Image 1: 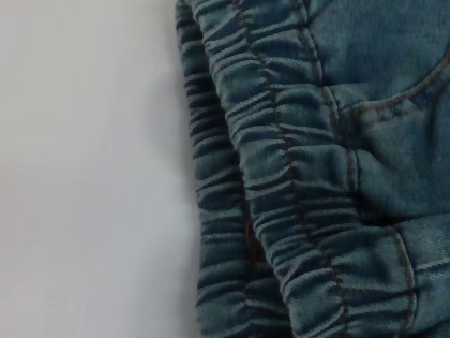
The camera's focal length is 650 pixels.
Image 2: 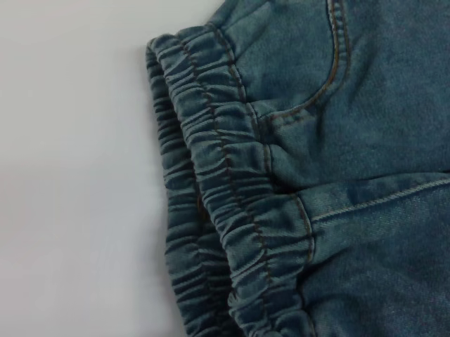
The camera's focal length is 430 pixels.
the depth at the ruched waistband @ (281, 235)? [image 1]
232mm
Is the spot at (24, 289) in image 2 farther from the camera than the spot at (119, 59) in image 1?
no
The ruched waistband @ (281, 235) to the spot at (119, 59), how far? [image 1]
103mm
